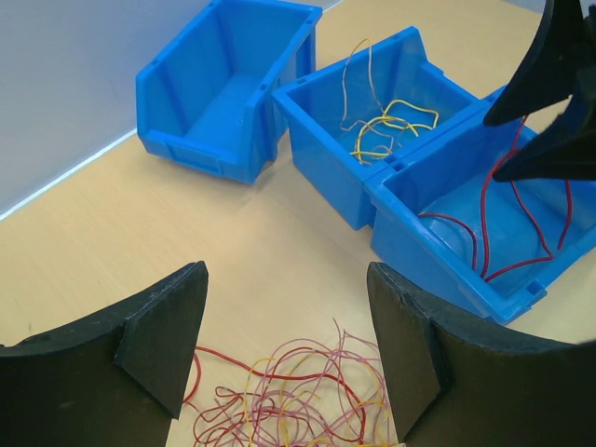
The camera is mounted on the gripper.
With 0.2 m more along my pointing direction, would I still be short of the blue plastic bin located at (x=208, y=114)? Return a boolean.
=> True
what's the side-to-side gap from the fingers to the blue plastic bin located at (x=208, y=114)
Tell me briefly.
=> Roughly 0.127 m to the left.
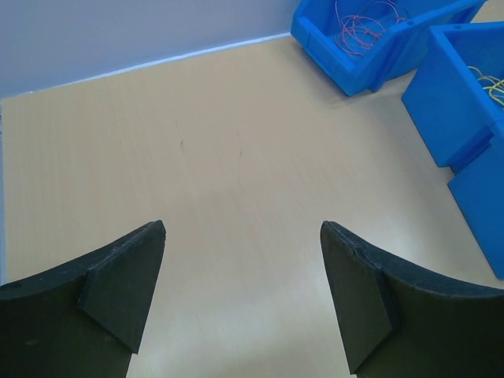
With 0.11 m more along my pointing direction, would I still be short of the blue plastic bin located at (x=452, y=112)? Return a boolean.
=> True
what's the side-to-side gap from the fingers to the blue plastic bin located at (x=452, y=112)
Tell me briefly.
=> Roughly 0.244 m to the right.
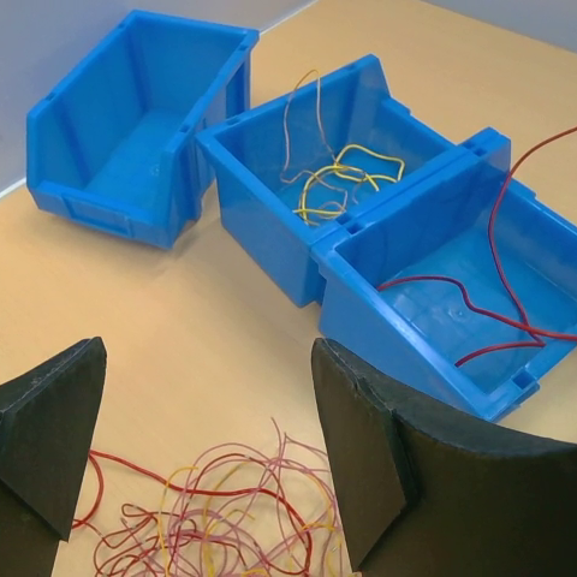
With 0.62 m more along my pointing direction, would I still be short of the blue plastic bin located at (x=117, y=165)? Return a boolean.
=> False
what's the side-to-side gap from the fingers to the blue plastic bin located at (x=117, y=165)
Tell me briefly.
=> Roughly 0.117 m to the left.
